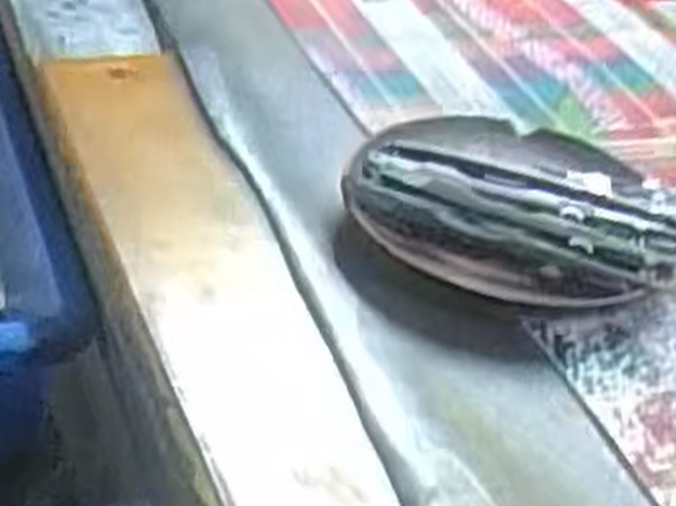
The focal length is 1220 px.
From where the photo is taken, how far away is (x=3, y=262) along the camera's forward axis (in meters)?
0.55

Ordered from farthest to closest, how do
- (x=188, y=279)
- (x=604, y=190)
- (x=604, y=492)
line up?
(x=604, y=190) → (x=188, y=279) → (x=604, y=492)

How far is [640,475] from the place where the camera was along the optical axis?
0.35m

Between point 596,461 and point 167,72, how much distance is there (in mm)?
232

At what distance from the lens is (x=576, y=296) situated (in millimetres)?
393

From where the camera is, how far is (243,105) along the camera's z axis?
48.8 cm

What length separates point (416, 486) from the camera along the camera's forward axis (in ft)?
1.06

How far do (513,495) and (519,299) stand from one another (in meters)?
0.08

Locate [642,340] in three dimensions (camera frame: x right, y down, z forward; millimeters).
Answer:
(96, 27, 392)

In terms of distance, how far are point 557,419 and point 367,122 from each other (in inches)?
6.73

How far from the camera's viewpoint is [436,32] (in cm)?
56.6

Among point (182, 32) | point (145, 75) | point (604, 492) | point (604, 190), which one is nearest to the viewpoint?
point (604, 492)

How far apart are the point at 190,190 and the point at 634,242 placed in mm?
149

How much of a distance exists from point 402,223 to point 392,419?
0.09 metres

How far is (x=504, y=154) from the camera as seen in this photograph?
0.44 meters

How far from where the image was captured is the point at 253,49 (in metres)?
0.53

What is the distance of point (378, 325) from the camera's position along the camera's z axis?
0.38 m

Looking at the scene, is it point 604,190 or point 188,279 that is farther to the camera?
point 604,190

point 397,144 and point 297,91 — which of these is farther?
point 297,91

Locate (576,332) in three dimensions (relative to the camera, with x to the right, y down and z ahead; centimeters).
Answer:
(7.5, 2.5, 39.0)

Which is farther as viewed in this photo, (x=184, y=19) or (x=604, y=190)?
(x=184, y=19)

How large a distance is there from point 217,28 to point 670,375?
0.804 ft

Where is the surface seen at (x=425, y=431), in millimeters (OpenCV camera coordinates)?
(24, 49, 341)
